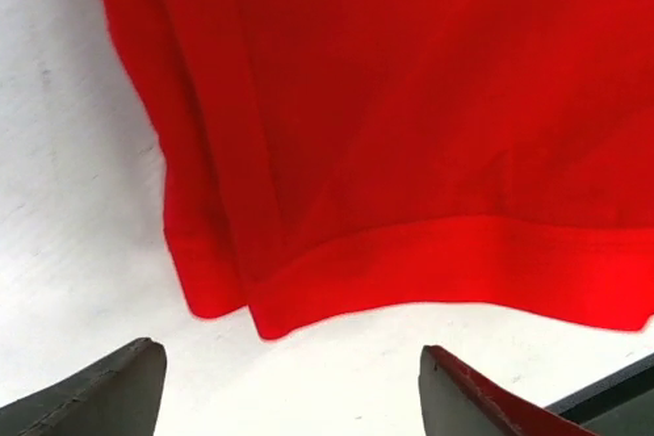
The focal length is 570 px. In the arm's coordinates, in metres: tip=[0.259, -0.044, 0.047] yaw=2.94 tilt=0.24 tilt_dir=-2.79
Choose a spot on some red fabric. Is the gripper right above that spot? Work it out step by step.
Red fabric: pixel (464, 133)
Where the gripper would land: (273, 287)
Error right in the picture ≈ 0.051 m
Error up in the picture ≈ 0.044 m
Picture right, in the arm's axes = (cos(yaw), sin(yaw)) = (cos(2.94), sin(2.94)) = (-0.980, 0.200)
Picture up, in the arm's axes = (-sin(yaw), cos(yaw)) = (-0.200, -0.980)
Move = error right × picture right + error up × picture up = 0.051 × (-0.980, 0.200) + 0.044 × (-0.200, -0.980) = (-0.059, -0.033) m
New position = tip + move = (0.259, -0.044) + (-0.059, -0.033) = (0.200, -0.077) m
Length of the move = √((-0.059)² + (-0.033)²) = 0.068 m
Lined up (within 0.02 m)? 0.068 ≥ 0.02, so no
